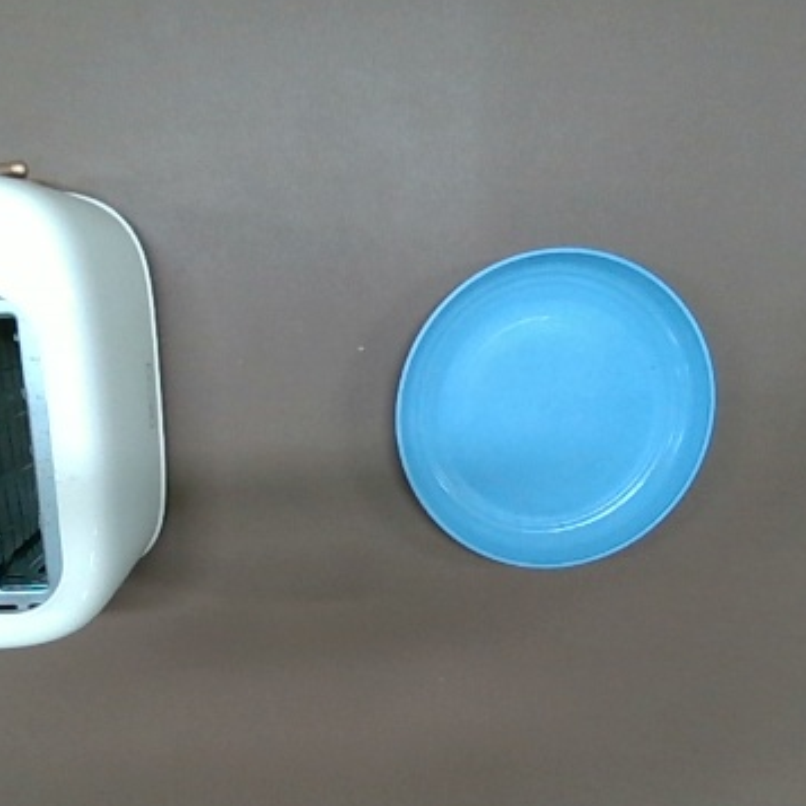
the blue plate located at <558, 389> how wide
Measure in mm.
199 millimetres.

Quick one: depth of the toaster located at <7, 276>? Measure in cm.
38.2 centimetres.

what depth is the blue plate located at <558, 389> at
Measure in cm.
55.6 centimetres.

